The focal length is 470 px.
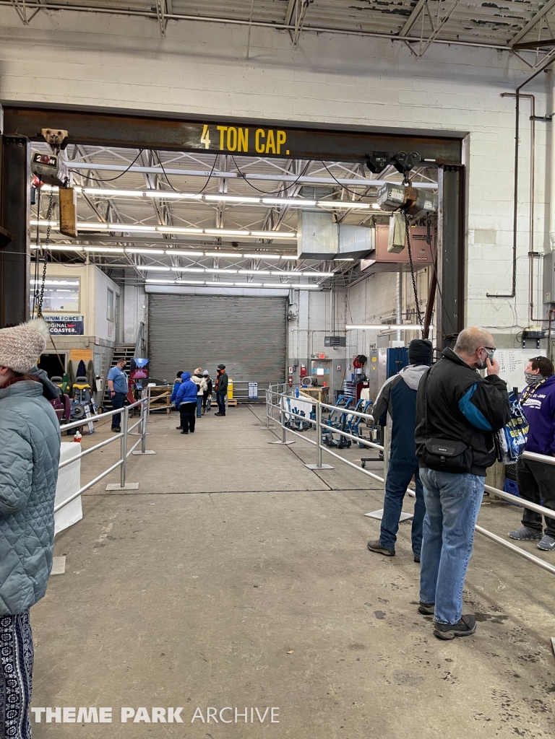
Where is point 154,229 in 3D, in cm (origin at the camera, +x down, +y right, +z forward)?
(-357, -315, 1195)

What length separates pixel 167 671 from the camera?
2.42m

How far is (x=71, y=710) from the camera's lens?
215cm

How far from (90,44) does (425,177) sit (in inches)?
286

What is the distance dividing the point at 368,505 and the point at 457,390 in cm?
319

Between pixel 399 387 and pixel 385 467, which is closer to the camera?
pixel 399 387

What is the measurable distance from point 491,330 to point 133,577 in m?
4.88

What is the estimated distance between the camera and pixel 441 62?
5.77 meters

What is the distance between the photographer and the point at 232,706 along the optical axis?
2.17 m

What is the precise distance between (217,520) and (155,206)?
991 centimetres

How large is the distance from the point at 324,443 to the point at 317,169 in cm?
614

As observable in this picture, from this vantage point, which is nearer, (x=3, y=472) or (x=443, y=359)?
(x=3, y=472)

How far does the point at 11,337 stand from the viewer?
176cm

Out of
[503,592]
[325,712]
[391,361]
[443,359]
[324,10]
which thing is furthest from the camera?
[391,361]

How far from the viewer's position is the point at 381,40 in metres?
5.64

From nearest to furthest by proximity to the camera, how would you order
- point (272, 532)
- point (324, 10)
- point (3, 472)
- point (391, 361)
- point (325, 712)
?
point (3, 472), point (325, 712), point (272, 532), point (324, 10), point (391, 361)

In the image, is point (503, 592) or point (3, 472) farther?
point (503, 592)

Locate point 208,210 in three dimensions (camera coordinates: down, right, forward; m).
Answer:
(-4.57, -1.98, 13.43)

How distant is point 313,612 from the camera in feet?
9.93

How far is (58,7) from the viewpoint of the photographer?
515 cm

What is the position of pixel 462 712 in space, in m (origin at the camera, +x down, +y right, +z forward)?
(1.57, 0.85, 2.14)

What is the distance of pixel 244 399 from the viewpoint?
20.9m

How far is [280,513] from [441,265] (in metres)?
3.62
